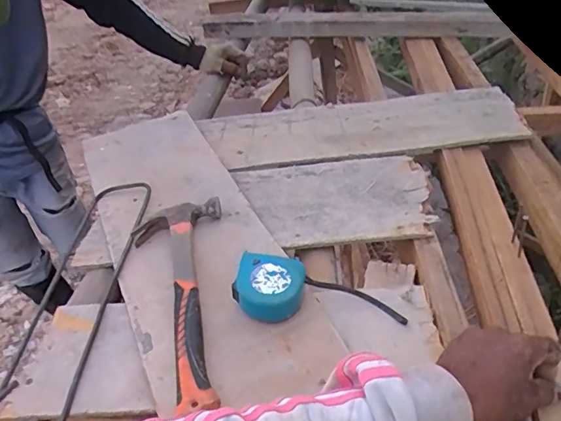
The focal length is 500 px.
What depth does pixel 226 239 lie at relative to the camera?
0.686 meters

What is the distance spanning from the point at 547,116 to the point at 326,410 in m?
0.964

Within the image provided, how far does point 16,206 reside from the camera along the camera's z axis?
4.664 feet

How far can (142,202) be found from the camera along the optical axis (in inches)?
30.66

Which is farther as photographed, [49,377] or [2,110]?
[2,110]

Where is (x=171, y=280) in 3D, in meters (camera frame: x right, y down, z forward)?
(-0.137, 0.088, 0.622)

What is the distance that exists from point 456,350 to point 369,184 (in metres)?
0.378

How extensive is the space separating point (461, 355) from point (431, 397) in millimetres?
70

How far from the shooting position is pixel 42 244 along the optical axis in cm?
152.8

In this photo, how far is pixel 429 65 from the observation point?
3.878 feet

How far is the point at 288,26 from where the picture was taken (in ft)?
4.755

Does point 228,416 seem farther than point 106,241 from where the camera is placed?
No

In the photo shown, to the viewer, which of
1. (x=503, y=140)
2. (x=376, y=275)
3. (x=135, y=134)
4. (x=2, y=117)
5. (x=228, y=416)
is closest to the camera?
(x=228, y=416)

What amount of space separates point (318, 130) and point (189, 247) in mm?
411

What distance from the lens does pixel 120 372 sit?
54.2 cm

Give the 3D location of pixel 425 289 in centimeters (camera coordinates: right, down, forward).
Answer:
(17.7, 9.6, 60.4)

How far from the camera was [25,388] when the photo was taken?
1.774 feet

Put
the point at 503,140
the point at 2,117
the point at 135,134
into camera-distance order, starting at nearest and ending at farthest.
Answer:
the point at 503,140 < the point at 135,134 < the point at 2,117

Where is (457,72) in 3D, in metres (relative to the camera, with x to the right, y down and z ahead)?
(0.417, -0.326, 1.169)

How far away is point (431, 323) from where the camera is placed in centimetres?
56.3

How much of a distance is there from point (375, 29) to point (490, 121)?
2.008 ft

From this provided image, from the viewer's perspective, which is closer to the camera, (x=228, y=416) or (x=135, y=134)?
(x=228, y=416)

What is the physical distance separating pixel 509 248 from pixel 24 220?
52.56 inches
